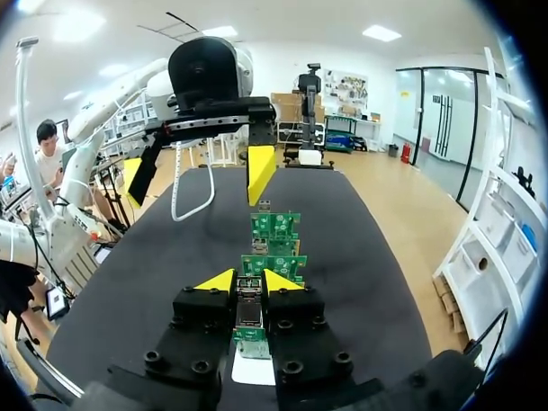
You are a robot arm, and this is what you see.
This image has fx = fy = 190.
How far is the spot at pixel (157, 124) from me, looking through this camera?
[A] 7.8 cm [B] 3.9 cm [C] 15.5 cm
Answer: [C] 15.5 cm
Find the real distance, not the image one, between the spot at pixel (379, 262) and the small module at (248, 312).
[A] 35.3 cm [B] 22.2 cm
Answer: [A] 35.3 cm
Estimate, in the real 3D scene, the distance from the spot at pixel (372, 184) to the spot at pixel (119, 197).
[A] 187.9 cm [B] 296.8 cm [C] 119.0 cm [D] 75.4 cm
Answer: [B] 296.8 cm
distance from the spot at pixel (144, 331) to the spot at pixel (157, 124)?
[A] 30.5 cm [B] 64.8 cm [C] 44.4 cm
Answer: [A] 30.5 cm
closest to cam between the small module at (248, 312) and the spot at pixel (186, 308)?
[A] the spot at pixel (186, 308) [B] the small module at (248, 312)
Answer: [A] the spot at pixel (186, 308)
